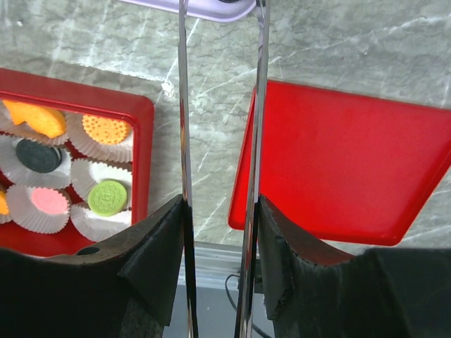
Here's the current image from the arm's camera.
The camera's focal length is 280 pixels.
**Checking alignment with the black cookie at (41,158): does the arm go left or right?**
left

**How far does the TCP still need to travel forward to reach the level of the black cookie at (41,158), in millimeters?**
125

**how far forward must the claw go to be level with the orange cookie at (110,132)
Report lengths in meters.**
0.137

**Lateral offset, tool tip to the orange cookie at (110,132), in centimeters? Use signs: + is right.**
-12.5

